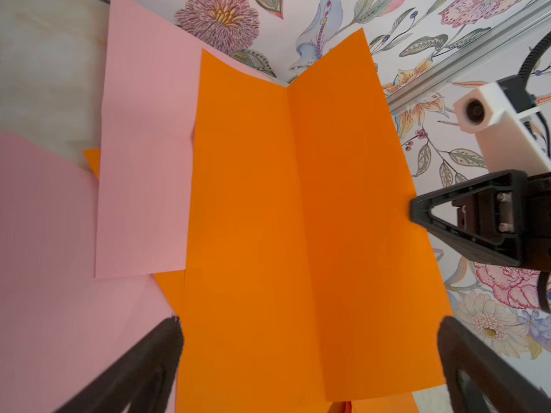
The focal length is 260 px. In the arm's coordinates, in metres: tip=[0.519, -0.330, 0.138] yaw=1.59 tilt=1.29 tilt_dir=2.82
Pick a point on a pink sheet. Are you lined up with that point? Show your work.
Pink sheet: at (37, 324)
Spot straight below the gripper: (164, 360)
Gap right in the image ~ -0.063 m
Gap up in the image ~ 0.009 m
Image right, in the arm's axes = (cos(yaw), sin(yaw)) = (cos(1.59), sin(1.59)) = (-0.019, 1.000)
Image up, in the arm's axes = (-sin(yaw), cos(yaw)) = (-1.000, -0.019)
Move = gap right * image right + gap up * image up = -0.063 * (-0.019, 1.000) + 0.009 * (-1.000, -0.019) = (-0.008, -0.063) m
Target = tip + move = (0.519, -0.330) + (-0.008, -0.063) = (0.511, -0.393) m
Distance to move = sqrt((-0.008)**2 + (-0.063)**2) = 0.064 m
Lined up (within 0.02 m)? 0.064 >= 0.02, so no
